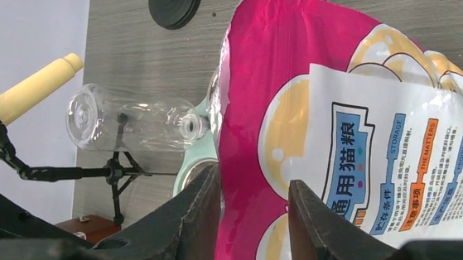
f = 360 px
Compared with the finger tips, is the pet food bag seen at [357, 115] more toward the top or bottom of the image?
top
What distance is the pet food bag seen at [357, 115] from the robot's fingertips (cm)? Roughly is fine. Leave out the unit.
7
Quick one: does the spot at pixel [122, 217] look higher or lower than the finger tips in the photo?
lower
